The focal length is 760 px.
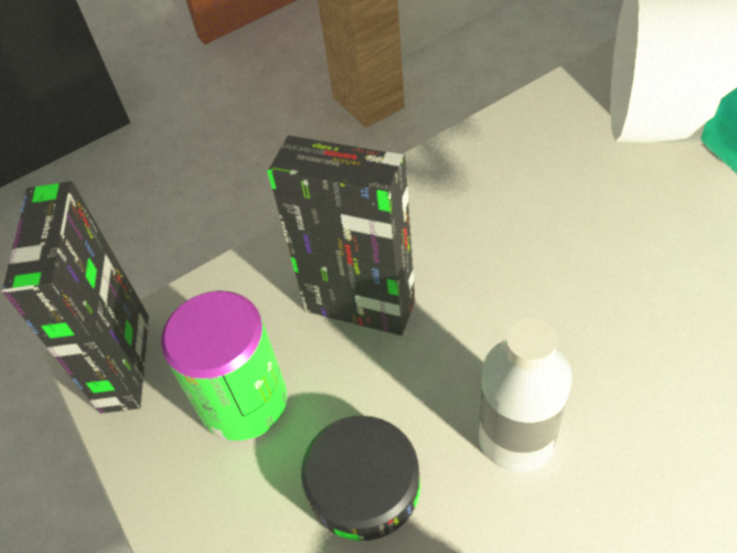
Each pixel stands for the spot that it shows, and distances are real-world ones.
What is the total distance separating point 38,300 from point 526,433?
338 mm

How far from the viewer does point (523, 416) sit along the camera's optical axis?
495mm

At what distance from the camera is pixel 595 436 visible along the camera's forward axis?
1.898 ft

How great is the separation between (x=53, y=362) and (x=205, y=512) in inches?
8.25

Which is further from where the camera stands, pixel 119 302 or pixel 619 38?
pixel 119 302

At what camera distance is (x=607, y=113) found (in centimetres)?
78.3

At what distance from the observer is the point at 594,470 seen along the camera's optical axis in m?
0.56

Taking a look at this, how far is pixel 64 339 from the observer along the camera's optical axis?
53.3 centimetres

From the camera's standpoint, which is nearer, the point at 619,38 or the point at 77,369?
the point at 619,38

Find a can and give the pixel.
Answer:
(361,477)

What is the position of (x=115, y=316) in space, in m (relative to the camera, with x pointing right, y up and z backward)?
(-0.201, -0.032, -0.592)

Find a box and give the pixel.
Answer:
(346, 231)

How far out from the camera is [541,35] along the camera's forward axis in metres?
2.29

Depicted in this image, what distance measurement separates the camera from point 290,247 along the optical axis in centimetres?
59.4

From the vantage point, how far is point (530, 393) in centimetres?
48.4

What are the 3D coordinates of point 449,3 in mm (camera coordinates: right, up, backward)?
(238, 804, -2259)

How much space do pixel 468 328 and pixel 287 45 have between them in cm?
193.8

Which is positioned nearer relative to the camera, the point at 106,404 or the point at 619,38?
the point at 619,38

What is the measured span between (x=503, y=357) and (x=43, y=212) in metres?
0.33
